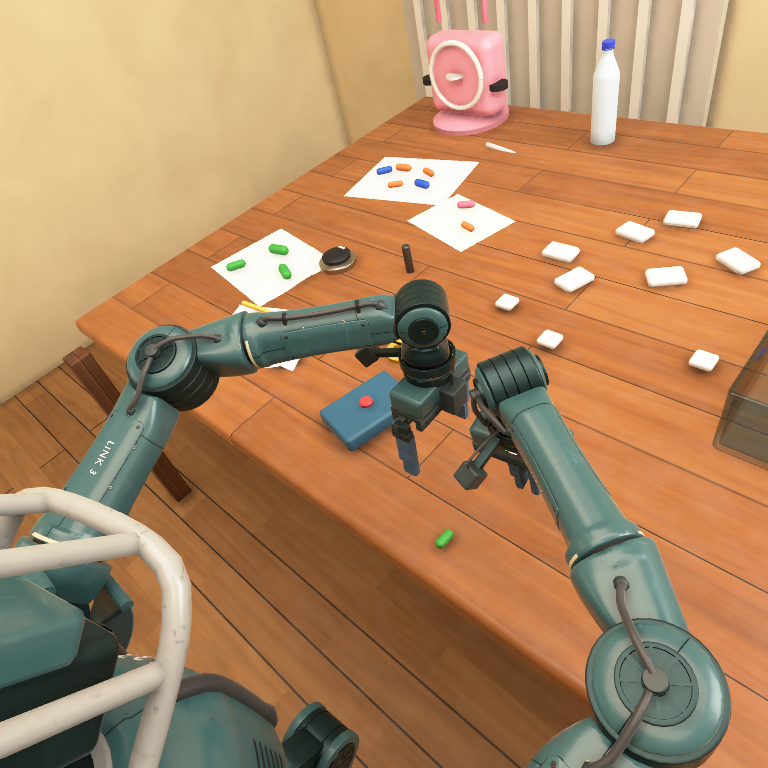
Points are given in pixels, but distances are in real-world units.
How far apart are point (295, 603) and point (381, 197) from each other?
1209mm

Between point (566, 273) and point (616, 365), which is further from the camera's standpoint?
point (566, 273)

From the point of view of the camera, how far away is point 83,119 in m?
2.423

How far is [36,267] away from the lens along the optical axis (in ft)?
8.206

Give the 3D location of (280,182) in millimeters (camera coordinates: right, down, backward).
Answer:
(-576, -1121, -3250)

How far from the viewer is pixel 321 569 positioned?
1.710m

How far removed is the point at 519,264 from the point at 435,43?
3.158 ft

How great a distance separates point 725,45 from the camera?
1926 millimetres

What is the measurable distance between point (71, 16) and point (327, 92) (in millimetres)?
1353

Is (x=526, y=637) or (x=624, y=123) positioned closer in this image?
(x=526, y=637)

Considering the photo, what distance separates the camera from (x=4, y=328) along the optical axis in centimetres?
249.8

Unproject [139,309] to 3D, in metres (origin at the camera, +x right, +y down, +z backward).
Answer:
(-0.660, -0.201, -1.576)

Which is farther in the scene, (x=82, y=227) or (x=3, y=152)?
(x=82, y=227)

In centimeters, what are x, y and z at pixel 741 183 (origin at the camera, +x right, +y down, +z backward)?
(87.6, -49.1, -143.1)

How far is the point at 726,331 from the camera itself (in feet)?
3.611

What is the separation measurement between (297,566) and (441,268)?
964 mm

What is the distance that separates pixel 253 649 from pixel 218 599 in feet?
0.664

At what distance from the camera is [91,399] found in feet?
8.189

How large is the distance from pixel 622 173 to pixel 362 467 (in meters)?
1.122

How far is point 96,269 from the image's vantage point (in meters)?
2.689

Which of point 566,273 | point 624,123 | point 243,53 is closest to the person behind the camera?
point 566,273

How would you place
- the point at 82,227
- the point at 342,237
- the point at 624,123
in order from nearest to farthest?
the point at 342,237 < the point at 624,123 < the point at 82,227

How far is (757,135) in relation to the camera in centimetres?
157.4
